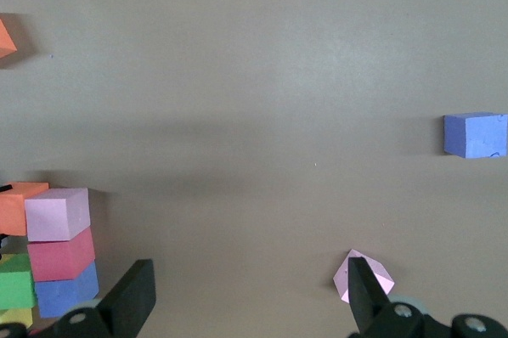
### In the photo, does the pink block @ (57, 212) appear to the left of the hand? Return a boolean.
true

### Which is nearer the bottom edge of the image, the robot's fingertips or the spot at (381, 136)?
the robot's fingertips

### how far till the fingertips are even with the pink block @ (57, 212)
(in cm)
29.6 cm

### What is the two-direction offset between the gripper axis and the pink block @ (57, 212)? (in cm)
left 29.4 cm; down 7.5 cm

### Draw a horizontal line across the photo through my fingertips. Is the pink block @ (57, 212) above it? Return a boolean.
true

